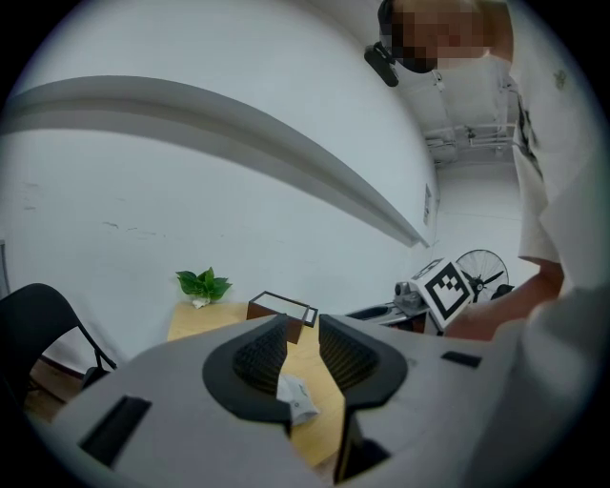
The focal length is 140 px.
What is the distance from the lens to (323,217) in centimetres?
81.9

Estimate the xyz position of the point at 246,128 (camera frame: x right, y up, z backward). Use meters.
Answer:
(-0.249, 0.487, -0.487)

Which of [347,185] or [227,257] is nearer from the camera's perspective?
[227,257]

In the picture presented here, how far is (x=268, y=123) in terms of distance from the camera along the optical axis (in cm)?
45.0

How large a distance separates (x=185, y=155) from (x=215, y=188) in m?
0.183

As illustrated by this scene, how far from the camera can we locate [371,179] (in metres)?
0.785

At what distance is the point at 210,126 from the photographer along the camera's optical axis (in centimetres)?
42.7

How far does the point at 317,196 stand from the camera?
776mm

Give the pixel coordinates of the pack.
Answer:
(297,400)

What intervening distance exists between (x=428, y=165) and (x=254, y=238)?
2.804m

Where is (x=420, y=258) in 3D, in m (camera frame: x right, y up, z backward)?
(2.082, -0.281, -2.182)

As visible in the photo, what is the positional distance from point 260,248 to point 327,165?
536 mm

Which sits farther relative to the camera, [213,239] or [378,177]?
[378,177]

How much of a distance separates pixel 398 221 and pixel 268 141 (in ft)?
4.521

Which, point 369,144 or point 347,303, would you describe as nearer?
point 369,144

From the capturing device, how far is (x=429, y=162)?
1.811m

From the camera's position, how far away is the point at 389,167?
0.925 metres

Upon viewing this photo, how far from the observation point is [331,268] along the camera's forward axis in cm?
91.4
